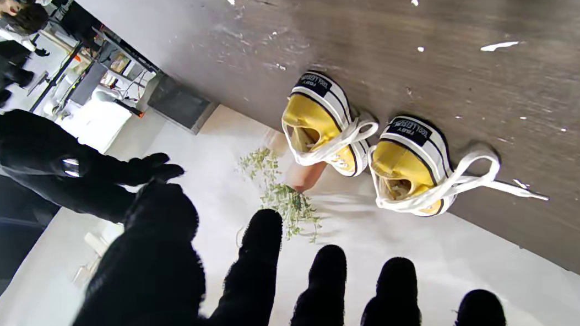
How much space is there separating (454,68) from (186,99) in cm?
82.6

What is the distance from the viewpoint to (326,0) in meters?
0.23

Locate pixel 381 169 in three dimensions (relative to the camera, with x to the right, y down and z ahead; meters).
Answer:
(0.096, 0.007, 0.308)

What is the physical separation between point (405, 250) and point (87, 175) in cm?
48.1

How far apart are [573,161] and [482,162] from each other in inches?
3.36

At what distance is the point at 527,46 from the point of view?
156 millimetres

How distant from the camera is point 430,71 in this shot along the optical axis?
9.02 inches

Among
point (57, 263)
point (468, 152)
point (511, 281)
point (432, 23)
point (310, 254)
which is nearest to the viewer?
point (432, 23)

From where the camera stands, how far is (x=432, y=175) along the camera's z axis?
30.7cm

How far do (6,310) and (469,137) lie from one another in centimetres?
132.2

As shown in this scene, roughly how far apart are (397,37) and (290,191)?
1.604 feet

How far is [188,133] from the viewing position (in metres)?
0.87

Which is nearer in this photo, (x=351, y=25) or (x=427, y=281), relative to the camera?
(x=351, y=25)

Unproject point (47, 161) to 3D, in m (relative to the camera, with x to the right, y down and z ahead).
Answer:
(-0.212, -0.002, 0.270)

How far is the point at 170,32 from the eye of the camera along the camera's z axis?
21.68 inches

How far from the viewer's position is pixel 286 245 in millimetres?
636

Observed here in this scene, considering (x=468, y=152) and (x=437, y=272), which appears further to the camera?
(x=437, y=272)

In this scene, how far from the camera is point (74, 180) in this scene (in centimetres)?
28.7

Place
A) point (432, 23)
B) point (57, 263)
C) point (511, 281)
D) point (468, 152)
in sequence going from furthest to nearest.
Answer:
point (57, 263), point (511, 281), point (468, 152), point (432, 23)

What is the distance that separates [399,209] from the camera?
1.111 ft

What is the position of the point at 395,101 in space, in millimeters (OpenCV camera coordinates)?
(108, -63, 304)

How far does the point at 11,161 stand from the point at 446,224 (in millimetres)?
578
